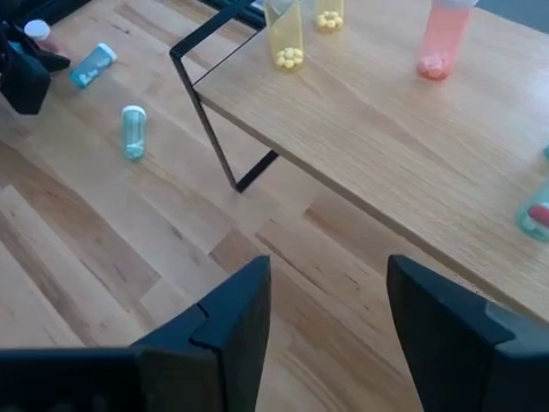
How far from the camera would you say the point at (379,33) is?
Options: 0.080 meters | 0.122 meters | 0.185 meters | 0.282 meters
0.282 meters
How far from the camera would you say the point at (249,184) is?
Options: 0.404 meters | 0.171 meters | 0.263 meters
0.404 meters
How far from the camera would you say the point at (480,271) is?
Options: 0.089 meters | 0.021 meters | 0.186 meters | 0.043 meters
0.186 meters
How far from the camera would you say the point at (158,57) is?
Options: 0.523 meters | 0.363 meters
0.523 meters
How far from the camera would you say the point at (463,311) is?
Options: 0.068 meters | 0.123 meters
0.068 meters
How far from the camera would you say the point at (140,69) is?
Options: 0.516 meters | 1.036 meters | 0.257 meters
0.516 meters
